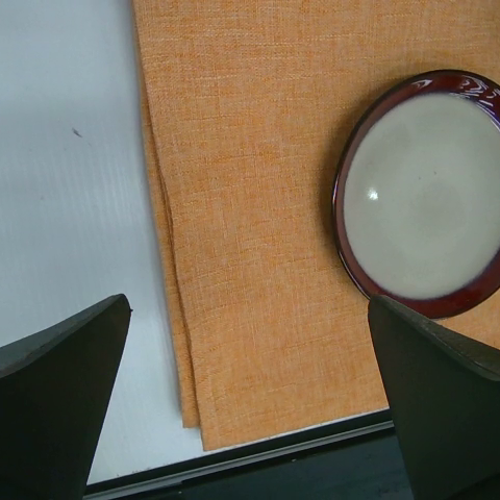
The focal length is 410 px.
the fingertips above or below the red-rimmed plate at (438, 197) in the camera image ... below
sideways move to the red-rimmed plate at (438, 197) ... 160 mm right
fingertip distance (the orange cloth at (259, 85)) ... 198 mm
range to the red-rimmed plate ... 345 mm
